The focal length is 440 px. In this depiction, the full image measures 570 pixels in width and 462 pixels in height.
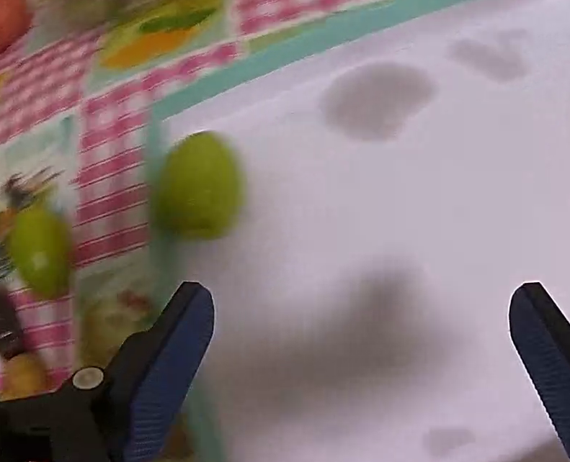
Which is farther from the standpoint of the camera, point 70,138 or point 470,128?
point 70,138

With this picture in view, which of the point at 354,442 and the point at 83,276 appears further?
the point at 83,276

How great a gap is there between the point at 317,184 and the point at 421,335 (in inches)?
3.31

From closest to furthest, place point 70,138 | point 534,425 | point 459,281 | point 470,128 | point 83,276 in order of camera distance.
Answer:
point 534,425
point 459,281
point 470,128
point 83,276
point 70,138

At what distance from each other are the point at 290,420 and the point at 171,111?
16.3 centimetres

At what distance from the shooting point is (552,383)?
0.078m

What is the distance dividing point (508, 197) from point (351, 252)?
0.073m

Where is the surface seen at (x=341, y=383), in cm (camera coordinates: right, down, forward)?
(2.0, 6.1, 16.8)

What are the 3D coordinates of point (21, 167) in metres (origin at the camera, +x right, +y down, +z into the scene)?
(-0.199, -0.039, 0.287)

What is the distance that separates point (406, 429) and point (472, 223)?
0.090 meters

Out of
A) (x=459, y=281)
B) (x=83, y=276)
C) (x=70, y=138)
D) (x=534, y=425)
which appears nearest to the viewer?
(x=534, y=425)

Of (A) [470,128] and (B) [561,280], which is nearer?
(B) [561,280]

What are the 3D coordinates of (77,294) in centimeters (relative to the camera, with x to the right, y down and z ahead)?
(-11.7, 3.8, 22.8)

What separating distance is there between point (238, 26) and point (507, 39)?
0.170m

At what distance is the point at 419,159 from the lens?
19.4 centimetres

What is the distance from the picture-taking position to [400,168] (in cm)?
19.5

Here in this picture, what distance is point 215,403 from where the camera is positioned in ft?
0.587

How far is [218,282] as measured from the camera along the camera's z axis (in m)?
0.200

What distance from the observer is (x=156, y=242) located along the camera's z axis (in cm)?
18.9

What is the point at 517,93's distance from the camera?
19.1cm

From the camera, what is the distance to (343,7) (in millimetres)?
246

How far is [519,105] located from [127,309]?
221mm

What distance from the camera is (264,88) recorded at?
229 mm
